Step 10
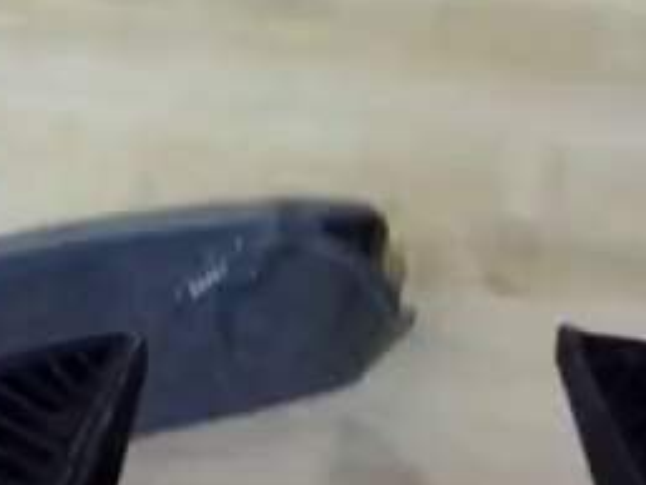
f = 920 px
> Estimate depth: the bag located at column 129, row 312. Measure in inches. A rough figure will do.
15 inches
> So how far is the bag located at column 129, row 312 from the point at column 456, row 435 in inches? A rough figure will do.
6 inches
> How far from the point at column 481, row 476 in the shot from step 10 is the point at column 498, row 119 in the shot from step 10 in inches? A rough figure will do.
7 inches
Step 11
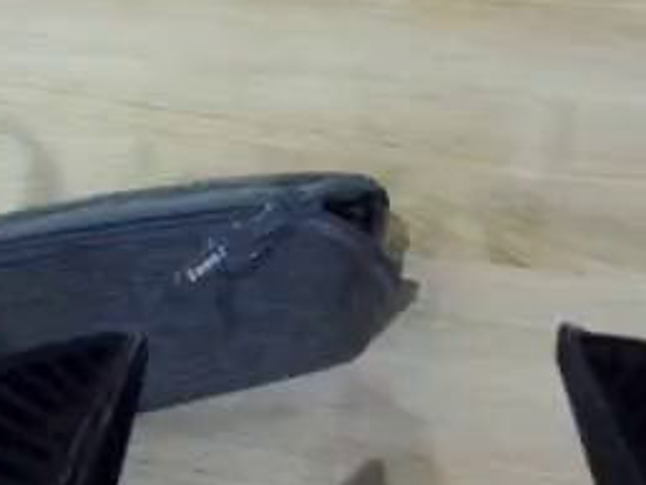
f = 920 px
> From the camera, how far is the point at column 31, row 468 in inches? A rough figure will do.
6 inches
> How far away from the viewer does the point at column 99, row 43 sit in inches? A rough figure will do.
20 inches
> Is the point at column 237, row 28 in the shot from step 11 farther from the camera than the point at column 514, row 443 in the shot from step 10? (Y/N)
Y
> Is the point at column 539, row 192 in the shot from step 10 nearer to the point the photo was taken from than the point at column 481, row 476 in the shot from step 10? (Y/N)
N
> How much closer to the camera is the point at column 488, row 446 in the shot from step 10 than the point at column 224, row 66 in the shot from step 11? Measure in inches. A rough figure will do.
4 inches
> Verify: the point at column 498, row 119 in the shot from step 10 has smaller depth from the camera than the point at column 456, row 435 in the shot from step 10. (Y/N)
N
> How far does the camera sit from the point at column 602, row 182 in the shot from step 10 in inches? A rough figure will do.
18 inches
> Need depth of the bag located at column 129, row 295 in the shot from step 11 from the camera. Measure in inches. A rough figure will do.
15 inches
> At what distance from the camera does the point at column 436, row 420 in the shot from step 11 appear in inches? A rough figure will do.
16 inches
